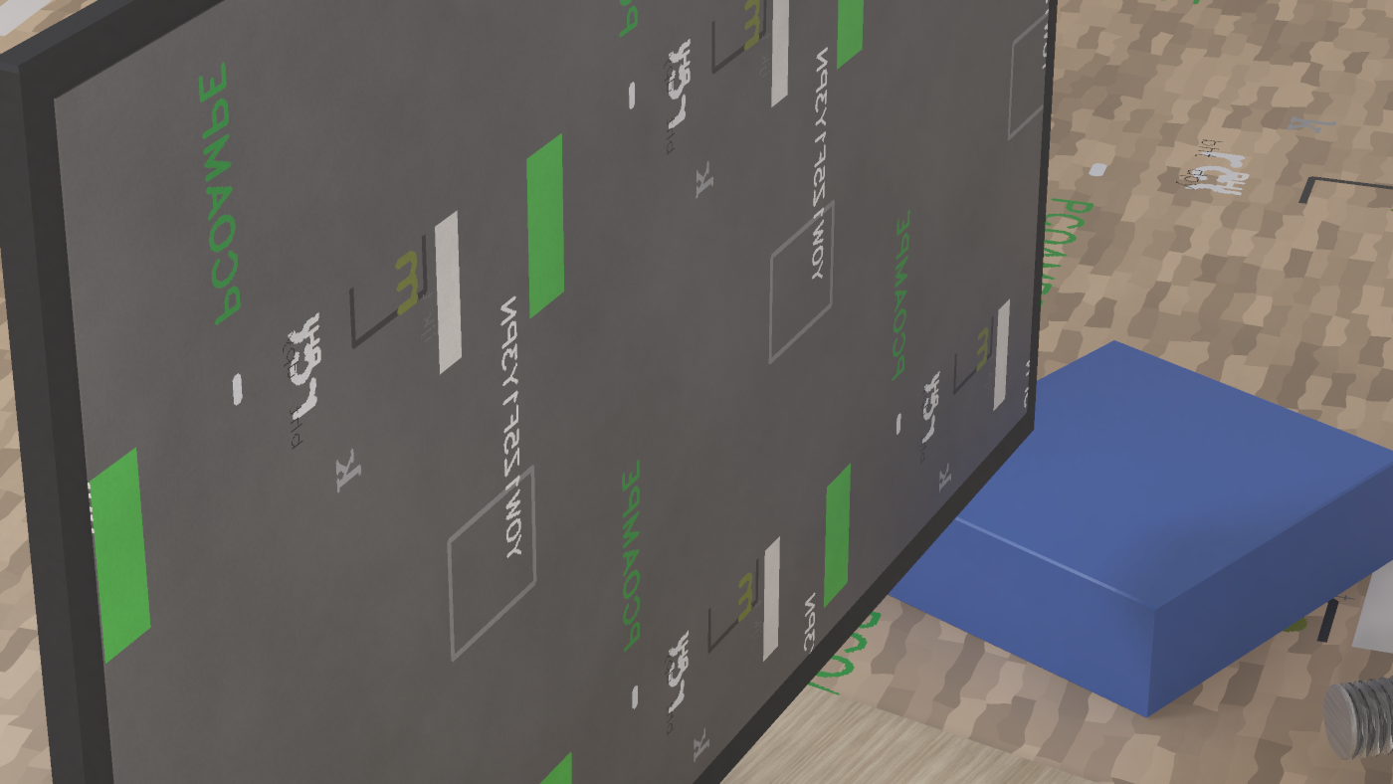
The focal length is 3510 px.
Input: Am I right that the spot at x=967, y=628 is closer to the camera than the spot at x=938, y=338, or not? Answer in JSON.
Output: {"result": false}
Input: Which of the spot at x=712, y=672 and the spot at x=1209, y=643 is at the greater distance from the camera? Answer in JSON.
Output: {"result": "spot at x=1209, y=643"}
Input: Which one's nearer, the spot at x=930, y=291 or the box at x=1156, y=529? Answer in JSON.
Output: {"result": "spot at x=930, y=291"}
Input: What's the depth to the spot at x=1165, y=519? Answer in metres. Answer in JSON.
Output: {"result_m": 1.22}
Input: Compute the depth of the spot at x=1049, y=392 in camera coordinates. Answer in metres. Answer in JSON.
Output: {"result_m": 1.31}
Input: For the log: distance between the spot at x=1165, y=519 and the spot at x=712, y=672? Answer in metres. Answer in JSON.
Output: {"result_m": 0.31}
